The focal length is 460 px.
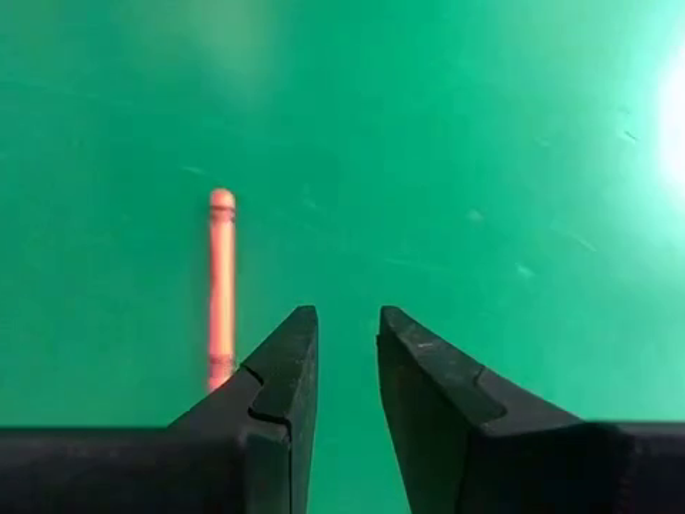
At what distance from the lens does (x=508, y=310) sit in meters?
0.199

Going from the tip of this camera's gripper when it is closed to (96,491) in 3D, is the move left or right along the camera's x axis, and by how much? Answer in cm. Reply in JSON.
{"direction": "left", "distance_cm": 2.2}

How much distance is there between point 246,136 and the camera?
0.204m

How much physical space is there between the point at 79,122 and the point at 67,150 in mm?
14

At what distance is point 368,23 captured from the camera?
235 millimetres

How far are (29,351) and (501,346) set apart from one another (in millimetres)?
181

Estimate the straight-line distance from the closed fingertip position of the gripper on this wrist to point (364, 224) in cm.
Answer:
9.6

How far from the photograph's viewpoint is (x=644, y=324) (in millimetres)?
208

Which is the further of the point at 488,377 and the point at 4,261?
the point at 4,261

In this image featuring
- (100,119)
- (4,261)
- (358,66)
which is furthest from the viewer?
(358,66)

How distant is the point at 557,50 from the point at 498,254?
0.125m

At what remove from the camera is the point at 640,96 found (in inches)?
9.85

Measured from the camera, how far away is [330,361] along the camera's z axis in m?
0.180

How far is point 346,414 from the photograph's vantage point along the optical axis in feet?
0.573

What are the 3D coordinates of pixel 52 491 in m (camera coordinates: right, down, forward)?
(-0.021, 0.017, 0.033)

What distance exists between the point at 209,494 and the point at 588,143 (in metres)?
0.250

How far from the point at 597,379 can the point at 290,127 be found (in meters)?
0.168

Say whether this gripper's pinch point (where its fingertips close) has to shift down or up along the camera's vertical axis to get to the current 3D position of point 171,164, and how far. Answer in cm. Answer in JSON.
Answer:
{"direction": "up", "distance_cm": 5.7}

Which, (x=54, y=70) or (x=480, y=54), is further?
(x=480, y=54)

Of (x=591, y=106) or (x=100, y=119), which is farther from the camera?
(x=591, y=106)

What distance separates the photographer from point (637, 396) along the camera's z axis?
0.647 ft

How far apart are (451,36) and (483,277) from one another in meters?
0.129

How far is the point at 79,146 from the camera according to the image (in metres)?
0.189

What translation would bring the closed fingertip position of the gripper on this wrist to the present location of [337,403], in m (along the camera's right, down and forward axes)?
(-0.005, 0.037, 0.066)

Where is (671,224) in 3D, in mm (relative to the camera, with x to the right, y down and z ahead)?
(154, -15, 227)

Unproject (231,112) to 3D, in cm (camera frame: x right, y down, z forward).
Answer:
(-5.0, -6.5, 20.6)

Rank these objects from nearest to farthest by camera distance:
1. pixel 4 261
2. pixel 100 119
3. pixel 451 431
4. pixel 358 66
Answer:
pixel 451 431
pixel 4 261
pixel 100 119
pixel 358 66
